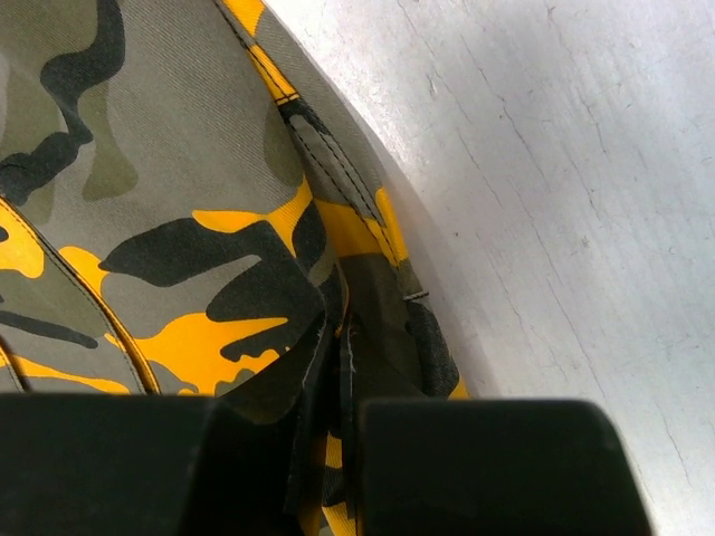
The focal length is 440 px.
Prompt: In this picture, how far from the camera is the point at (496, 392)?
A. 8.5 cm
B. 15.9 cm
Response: B

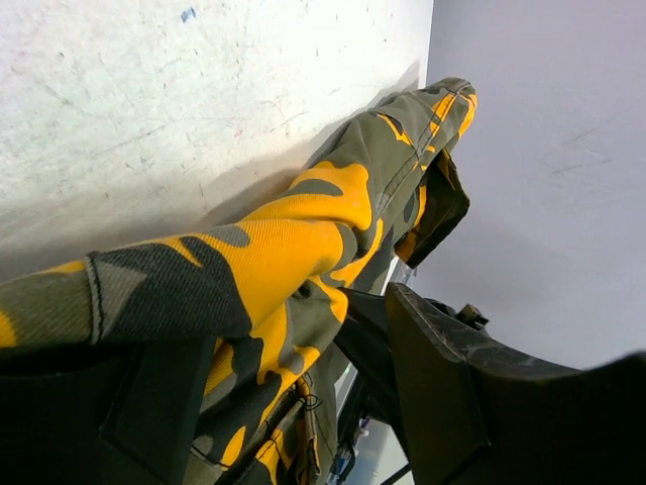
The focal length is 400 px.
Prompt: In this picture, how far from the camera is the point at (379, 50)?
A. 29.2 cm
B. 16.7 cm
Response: A

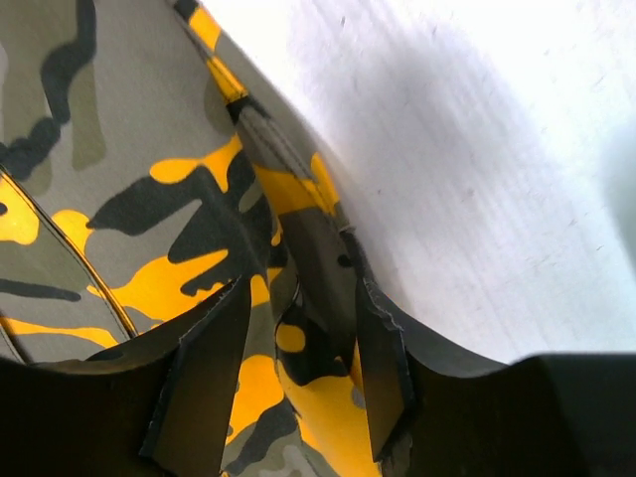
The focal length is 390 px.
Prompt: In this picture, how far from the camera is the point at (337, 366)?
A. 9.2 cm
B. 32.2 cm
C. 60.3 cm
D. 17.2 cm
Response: D

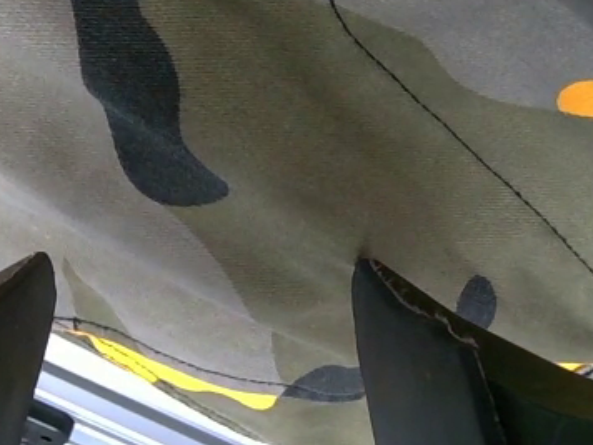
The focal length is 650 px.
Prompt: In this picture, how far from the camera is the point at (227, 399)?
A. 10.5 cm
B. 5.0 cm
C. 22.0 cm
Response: C

